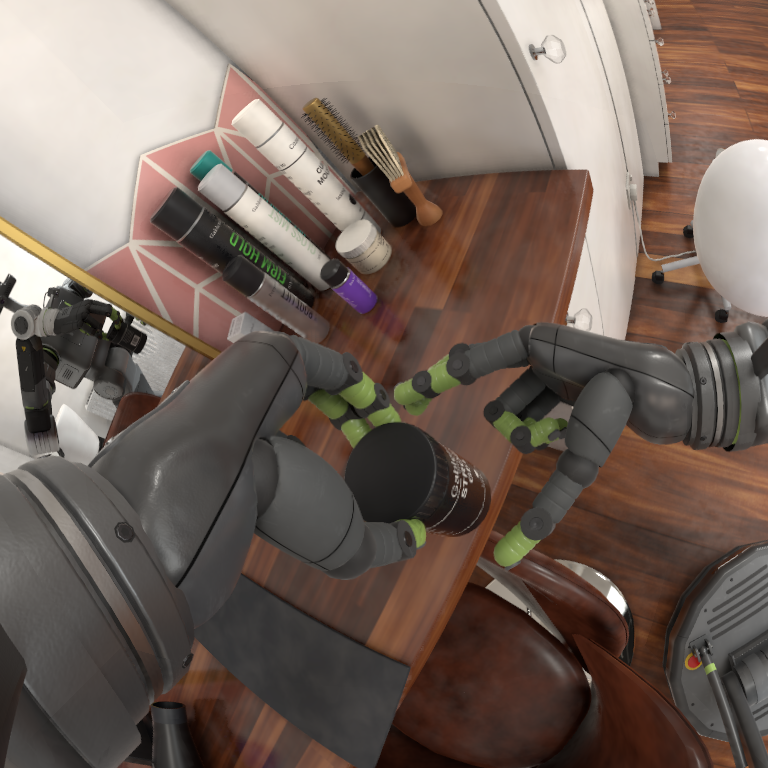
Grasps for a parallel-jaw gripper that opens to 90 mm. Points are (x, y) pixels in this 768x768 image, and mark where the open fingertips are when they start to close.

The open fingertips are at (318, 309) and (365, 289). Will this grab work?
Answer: No

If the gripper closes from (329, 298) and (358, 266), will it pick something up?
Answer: Yes

